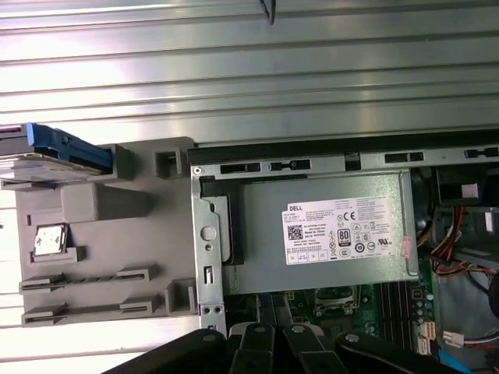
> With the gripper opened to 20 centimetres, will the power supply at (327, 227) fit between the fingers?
yes
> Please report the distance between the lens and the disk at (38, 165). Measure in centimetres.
25.5 centimetres
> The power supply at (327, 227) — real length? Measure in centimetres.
12.2 centimetres
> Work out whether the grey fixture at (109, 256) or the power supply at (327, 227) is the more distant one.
the grey fixture
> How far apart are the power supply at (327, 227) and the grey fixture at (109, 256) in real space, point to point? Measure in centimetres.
27.1 centimetres
